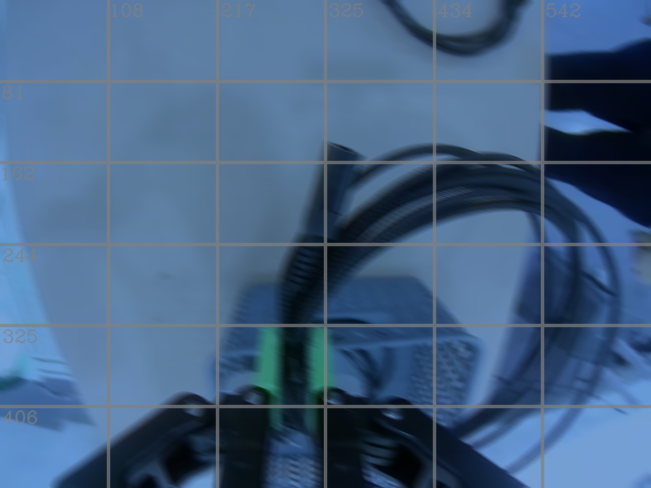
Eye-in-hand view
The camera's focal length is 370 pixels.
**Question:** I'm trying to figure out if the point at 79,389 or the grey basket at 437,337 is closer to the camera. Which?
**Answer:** The grey basket at 437,337.

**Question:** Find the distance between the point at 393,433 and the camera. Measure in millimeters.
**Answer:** 88 millimeters.

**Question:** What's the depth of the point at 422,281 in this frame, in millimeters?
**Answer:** 391 millimeters.

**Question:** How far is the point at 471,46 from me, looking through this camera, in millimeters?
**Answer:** 286 millimeters.

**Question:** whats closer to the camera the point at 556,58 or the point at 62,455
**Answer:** The point at 556,58.

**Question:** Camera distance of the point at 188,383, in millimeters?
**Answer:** 423 millimeters.

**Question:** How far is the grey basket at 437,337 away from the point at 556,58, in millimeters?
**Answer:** 855 millimeters.

